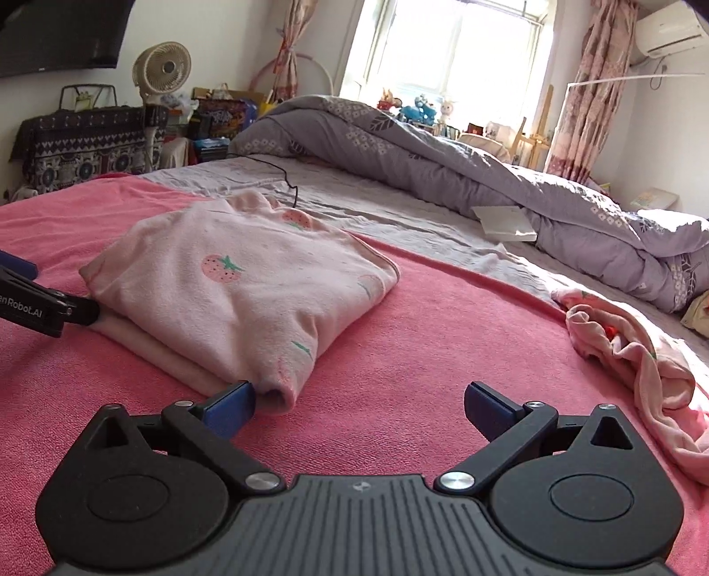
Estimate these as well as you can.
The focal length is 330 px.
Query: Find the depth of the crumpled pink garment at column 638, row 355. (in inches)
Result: It's about 10.7in away.
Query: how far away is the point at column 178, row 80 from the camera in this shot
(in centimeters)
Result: Estimated at 105.5cm.
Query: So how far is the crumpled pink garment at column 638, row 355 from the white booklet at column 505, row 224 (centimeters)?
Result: Best guess: 52.4cm.
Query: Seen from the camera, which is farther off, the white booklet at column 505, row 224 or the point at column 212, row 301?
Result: Farther: the white booklet at column 505, row 224
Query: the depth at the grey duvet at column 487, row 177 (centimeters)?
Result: 82.9cm from the camera.
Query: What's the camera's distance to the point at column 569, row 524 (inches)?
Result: 1.5in from the camera.
